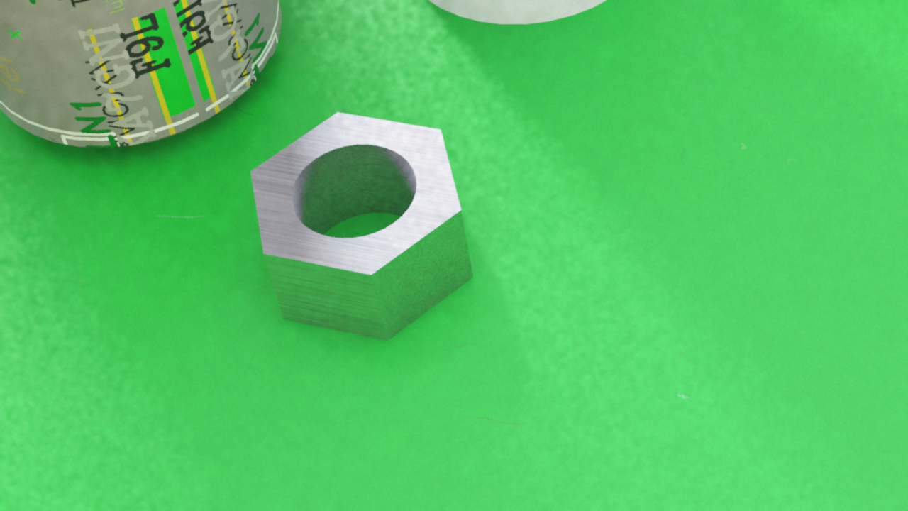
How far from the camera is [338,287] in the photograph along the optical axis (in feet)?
1.21

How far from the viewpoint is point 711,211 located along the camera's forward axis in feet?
1.27

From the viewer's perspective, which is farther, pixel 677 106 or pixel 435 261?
pixel 677 106

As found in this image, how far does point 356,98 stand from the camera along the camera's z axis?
0.42m

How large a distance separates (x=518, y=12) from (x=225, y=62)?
0.218ft

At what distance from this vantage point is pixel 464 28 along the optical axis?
0.43 meters

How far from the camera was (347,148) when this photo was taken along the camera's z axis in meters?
0.39

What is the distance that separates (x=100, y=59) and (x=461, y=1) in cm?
8.4

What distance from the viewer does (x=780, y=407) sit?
0.36 m

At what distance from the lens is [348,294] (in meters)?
0.37

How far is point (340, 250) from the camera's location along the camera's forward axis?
367 mm

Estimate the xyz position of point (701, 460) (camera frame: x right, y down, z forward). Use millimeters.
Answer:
(45, 37, 350)

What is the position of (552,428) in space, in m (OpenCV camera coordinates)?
(0.018, 0.032, 0.359)

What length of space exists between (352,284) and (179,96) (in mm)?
68

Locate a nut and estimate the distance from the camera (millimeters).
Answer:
[347, 187], 393 millimeters

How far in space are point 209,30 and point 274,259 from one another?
6.0 cm

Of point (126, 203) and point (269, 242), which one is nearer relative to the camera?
point (269, 242)

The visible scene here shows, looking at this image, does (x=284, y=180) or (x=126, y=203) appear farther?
(x=126, y=203)
